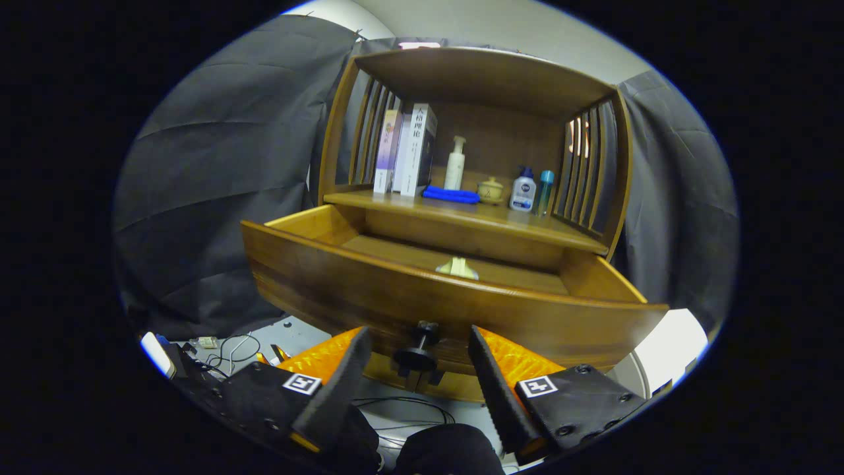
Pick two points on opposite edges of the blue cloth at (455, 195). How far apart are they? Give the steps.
True size ≈ 13.4 cm
Endpoints: (423, 191), (479, 199)
Size in the image = sqrt((479 - 423)^2 + (199 - 191)^2) = 57 px
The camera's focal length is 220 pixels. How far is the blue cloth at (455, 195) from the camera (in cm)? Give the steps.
Depth = focal length * true size / size in the image = 220 * 13.4 / 57 = 51.7 cm
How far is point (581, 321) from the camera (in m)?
0.128
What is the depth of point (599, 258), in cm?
27.0
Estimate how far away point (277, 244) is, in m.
0.188
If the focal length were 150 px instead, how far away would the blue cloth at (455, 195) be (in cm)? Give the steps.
Depth = focal length * true size / size in the image = 150 * 13.4 / 57 = 35.3 cm
